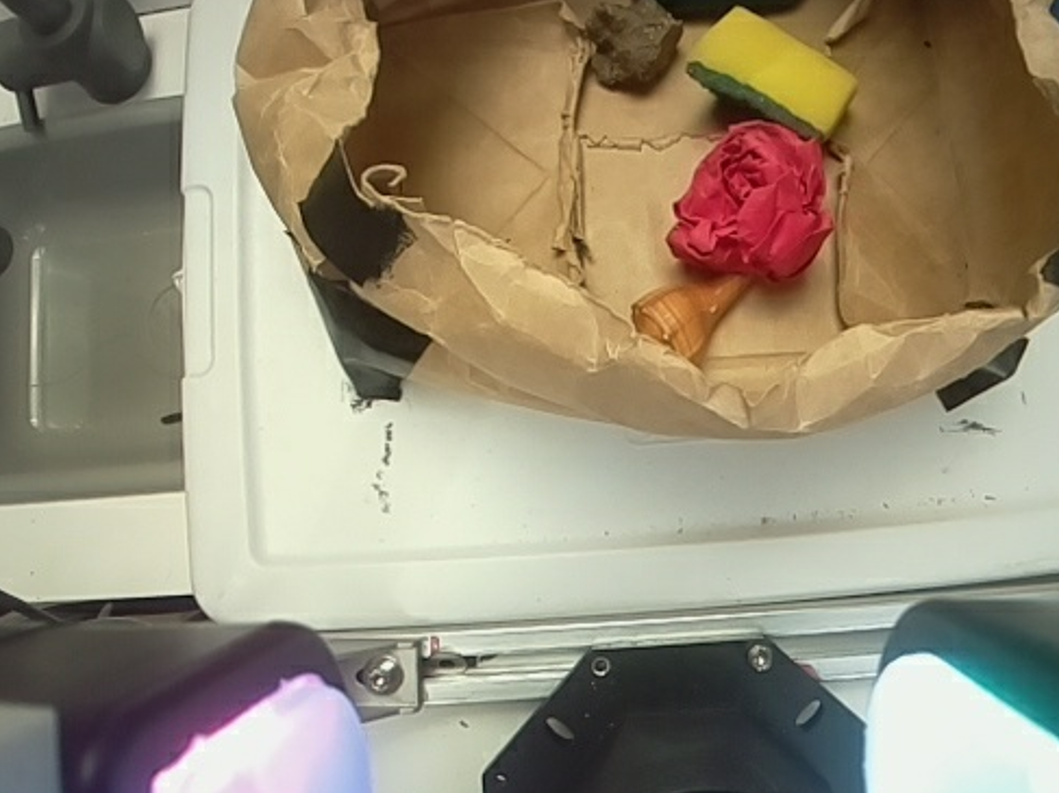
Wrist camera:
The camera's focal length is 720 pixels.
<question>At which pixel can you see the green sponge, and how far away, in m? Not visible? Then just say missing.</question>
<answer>x=773, y=70, 0.261 m</answer>
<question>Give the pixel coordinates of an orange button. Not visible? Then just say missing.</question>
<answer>missing</answer>
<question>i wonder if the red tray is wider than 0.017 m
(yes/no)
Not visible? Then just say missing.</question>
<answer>missing</answer>
